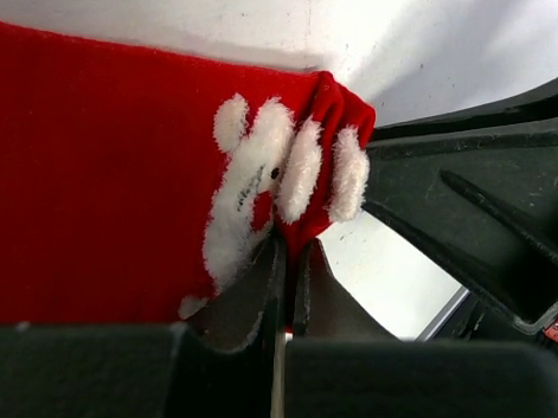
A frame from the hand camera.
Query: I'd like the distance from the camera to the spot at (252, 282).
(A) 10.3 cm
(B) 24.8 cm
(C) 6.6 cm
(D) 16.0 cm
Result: A
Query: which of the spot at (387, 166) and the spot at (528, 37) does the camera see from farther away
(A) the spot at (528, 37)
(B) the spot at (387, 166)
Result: A
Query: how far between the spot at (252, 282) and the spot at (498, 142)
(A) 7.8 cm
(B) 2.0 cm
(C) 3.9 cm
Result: A
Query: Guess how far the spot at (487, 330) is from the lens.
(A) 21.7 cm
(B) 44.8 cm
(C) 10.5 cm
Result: B
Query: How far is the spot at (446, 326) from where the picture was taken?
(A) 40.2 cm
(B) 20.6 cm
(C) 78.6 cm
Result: A
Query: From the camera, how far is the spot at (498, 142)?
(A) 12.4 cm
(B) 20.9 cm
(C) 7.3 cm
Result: A
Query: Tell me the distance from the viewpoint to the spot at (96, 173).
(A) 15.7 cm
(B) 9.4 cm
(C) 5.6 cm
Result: B
